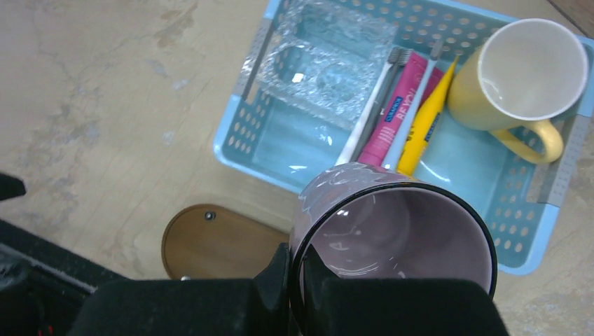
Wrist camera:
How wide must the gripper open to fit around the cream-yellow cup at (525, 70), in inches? roughly 3.2 in
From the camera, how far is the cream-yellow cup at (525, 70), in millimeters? roughly 279 mm
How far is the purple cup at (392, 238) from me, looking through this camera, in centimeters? roughly 18.9 cm
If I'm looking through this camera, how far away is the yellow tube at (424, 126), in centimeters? roughly 30.9 cm
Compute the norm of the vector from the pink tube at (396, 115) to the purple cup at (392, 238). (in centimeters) roughly 17.1 cm
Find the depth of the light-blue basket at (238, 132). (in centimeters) roughly 30.4 cm
